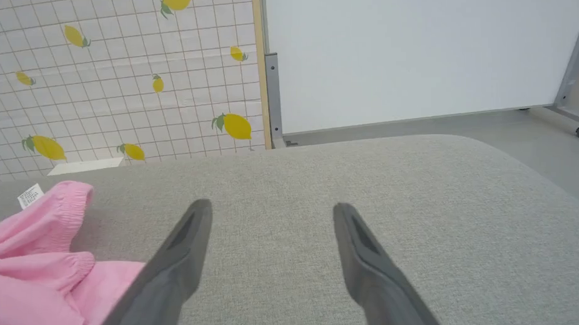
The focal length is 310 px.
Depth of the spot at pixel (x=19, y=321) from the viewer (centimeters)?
17.5 centimetres from the camera.

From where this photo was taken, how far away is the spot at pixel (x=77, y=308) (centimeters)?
Maybe 20.4 centimetres.

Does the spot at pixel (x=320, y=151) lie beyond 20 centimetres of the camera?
yes

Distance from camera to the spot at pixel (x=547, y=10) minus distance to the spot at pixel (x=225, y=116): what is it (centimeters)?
It's 15.8 centimetres deeper.

